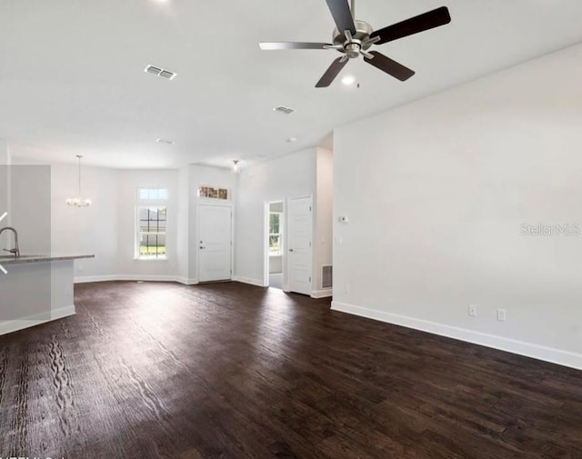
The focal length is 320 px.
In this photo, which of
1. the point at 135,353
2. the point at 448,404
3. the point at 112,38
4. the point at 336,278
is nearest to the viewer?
the point at 448,404

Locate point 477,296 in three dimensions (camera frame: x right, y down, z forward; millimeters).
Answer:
(2266, 816, 3830)

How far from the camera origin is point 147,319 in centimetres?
494

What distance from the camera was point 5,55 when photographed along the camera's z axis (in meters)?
3.30

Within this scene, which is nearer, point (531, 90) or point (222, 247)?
point (531, 90)

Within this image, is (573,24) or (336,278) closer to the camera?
(573,24)

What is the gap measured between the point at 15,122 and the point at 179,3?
4.50 m

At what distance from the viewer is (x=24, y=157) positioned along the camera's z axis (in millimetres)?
7559

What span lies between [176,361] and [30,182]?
7.10 metres

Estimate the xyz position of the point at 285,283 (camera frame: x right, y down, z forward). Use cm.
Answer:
(-14, 126, 743)

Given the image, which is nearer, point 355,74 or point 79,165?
point 355,74

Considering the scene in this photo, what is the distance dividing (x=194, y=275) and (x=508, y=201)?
7204mm

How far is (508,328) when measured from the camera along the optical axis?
11.8 feet

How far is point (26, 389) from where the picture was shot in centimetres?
272

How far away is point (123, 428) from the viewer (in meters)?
2.16

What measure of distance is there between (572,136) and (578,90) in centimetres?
46

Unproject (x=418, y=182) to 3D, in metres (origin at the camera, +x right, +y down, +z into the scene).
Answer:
(1.80, -0.67, 4.46)

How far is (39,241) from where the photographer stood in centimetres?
776

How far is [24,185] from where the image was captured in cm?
751

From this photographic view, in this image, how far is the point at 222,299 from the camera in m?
6.47

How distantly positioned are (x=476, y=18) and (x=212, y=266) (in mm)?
7684

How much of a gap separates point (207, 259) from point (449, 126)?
22.0ft

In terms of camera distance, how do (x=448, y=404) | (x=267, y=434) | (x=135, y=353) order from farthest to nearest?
(x=135, y=353) → (x=448, y=404) → (x=267, y=434)
